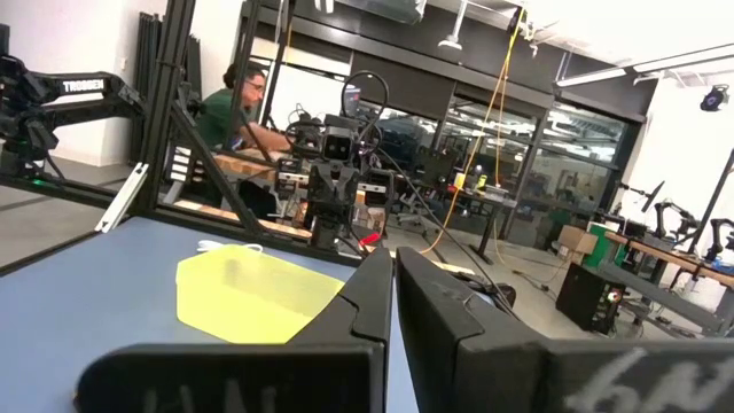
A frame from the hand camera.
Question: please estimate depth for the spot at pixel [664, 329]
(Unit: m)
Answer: 2.871 m.

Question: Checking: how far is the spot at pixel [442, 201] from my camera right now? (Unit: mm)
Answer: 4437 mm.

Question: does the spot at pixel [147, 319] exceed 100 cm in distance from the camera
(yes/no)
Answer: No.

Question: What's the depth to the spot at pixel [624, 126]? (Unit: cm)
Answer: 471.4 cm.

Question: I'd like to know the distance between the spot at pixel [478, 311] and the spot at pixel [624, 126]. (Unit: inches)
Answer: 227.9 in.

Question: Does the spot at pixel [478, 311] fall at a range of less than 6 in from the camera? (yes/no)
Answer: Yes.

